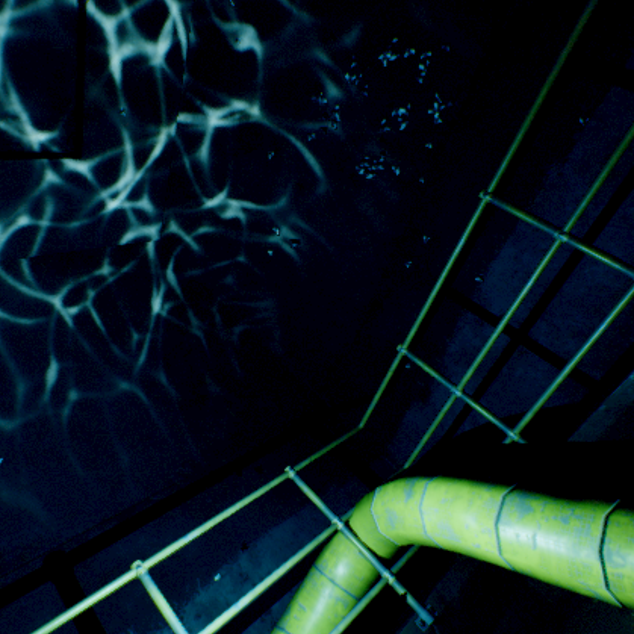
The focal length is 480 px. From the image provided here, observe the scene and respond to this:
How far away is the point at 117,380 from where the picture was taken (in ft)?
15.3

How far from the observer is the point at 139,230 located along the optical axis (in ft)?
14.7

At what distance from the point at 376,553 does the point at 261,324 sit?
127 inches

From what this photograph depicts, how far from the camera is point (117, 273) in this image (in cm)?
461

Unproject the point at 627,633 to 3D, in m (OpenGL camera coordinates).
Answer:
(1.93, -1.98, -3.04)

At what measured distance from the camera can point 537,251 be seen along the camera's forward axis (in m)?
4.30

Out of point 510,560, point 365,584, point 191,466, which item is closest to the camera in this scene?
point 510,560

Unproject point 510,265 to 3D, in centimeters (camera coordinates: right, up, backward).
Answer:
(172, 45, -447)

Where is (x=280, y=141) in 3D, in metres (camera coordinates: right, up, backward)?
(-0.36, 1.67, -4.70)

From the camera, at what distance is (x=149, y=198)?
4.36 meters

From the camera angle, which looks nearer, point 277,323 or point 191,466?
point 191,466

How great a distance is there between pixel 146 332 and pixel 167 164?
66.7 inches

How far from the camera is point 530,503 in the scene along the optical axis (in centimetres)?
230

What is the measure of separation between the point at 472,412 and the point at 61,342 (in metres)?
4.07

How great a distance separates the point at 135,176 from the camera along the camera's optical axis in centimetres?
413

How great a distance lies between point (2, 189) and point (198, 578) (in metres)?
3.46

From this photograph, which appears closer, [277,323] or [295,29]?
[295,29]

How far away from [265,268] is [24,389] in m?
2.68

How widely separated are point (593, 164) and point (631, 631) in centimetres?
325

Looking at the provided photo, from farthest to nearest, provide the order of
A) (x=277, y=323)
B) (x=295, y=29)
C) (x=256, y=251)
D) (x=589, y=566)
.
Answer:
(x=277, y=323), (x=256, y=251), (x=295, y=29), (x=589, y=566)

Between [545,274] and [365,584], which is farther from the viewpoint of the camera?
[545,274]

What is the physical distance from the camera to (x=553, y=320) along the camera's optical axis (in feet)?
14.3

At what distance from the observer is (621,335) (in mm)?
4041
